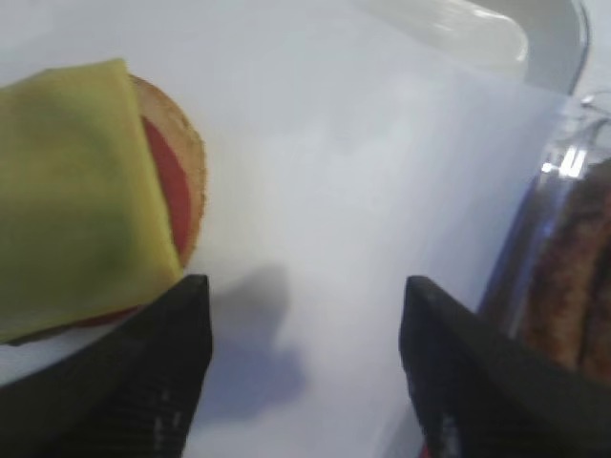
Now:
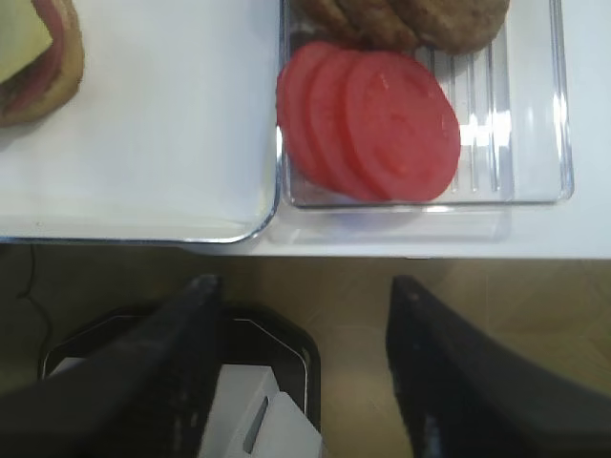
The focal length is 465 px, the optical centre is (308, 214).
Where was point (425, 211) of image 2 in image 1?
out of view
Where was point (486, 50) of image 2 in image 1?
out of view
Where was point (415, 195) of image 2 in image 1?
out of view
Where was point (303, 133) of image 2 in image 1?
out of view
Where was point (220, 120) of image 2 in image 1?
[347, 375]
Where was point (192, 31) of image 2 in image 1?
[349, 247]
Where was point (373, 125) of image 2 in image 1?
out of view
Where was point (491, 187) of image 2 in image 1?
out of view
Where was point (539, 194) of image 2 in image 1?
out of view
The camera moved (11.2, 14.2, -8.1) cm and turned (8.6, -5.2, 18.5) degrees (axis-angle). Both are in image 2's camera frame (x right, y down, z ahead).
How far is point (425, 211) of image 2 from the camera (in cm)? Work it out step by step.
Match in image 1: out of view, so can't triangulate
Depth ≈ 26.7 cm
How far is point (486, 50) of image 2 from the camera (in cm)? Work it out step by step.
Match in image 1: out of view, so can't triangulate
Depth ≈ 27.3 cm
